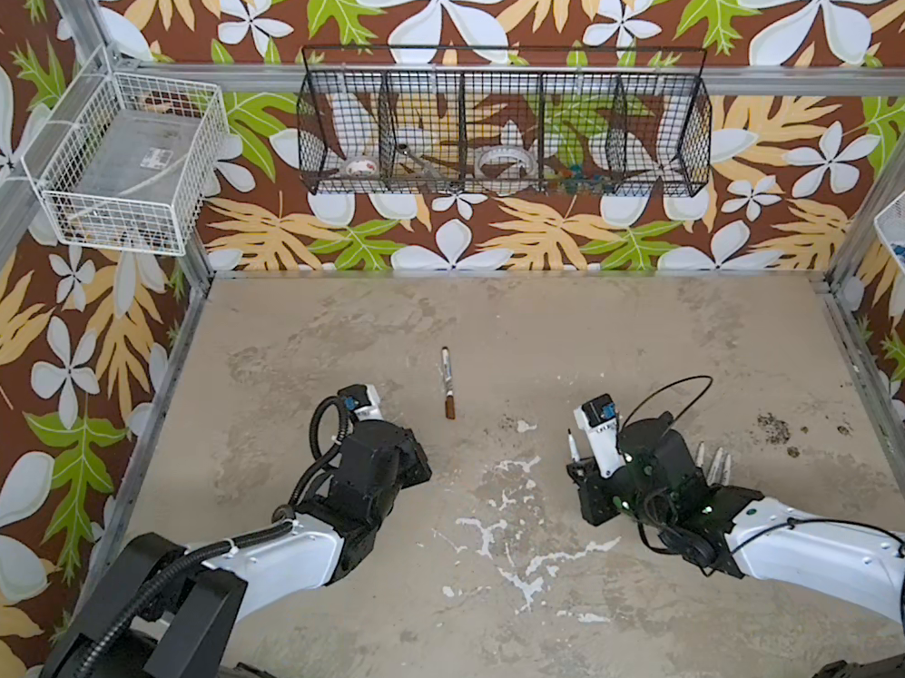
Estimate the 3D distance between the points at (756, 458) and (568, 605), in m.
0.37
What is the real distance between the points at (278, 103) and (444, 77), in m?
0.26
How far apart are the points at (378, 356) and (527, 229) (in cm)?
34.5
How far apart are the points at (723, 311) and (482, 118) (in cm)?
54.3
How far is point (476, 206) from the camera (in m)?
1.15
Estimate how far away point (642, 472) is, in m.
0.69
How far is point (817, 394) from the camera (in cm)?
106.4
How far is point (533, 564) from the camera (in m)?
0.89
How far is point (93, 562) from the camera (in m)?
0.94
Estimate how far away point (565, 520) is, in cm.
93.1
